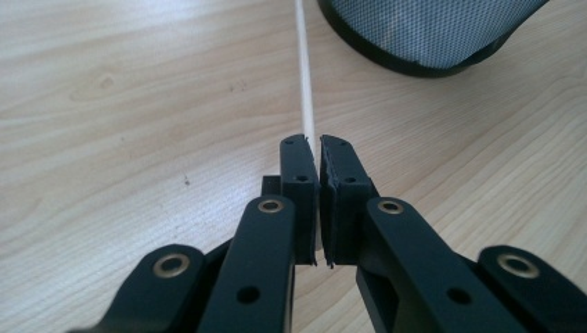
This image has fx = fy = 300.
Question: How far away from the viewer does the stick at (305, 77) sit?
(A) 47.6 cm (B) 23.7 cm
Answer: B

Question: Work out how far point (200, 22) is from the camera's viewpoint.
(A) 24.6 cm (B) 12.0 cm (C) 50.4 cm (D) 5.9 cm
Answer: A

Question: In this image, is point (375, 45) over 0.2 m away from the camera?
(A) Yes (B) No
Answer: A

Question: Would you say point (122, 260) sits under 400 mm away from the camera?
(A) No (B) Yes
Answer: B

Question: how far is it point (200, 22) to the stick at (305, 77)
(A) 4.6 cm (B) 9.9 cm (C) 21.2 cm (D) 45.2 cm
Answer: B

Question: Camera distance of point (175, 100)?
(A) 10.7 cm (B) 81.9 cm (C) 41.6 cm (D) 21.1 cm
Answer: D

